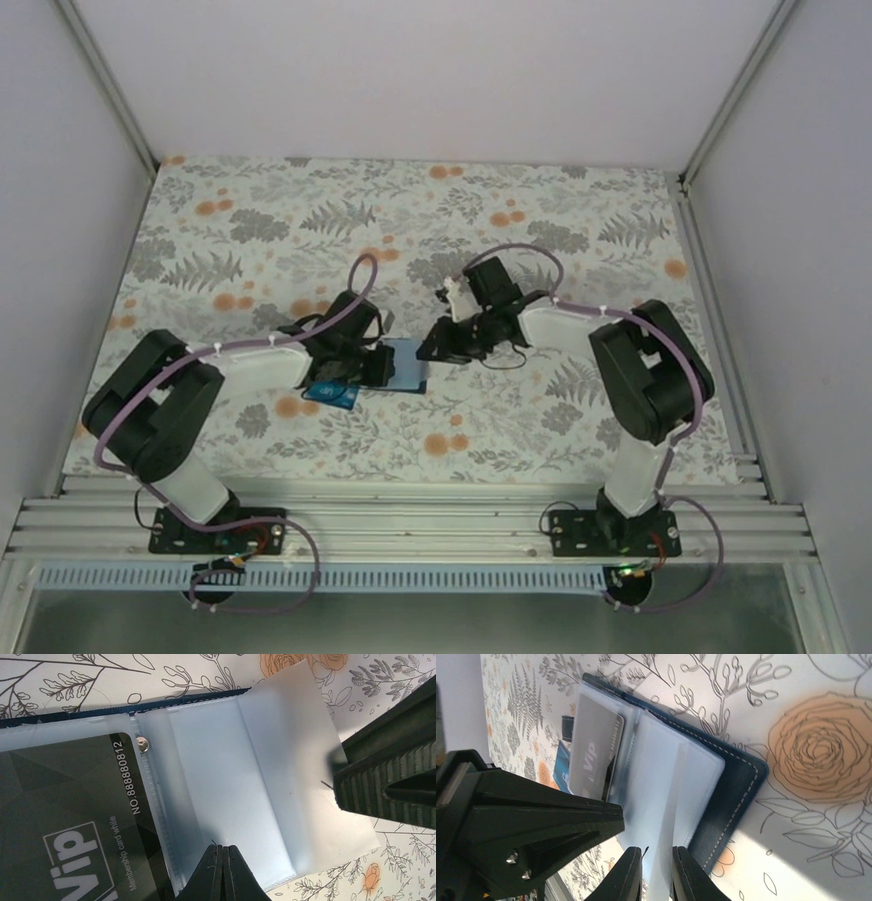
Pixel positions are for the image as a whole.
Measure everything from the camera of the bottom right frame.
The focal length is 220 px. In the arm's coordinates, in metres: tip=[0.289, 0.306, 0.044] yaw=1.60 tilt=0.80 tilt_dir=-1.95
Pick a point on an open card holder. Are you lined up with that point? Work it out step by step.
Open card holder: at (739, 793)
Going straight down, the gripper lands at: (694, 839)
Offset right in the image ≈ 0.022 m
Offset up in the image ≈ 0.027 m
Image right, in the arm's axes = (cos(yaw), sin(yaw)) = (cos(1.60), sin(1.60)) = (-0.029, 1.000)
Image up, in the arm's axes = (-sin(yaw), cos(yaw)) = (-1.000, -0.029)
Move = offset right × image right + offset up × image up = 0.022 × (-0.029, 1.000) + 0.027 × (-1.000, -0.029) = (-0.028, 0.021) m
Goal = tip + move = (0.289, 0.306) + (-0.028, 0.021) = (0.261, 0.327) m
Length of the move = √((-0.028)² + 0.021²) = 0.035 m
Lined up (within 0.02 m)? 0.035 ≥ 0.02, so no
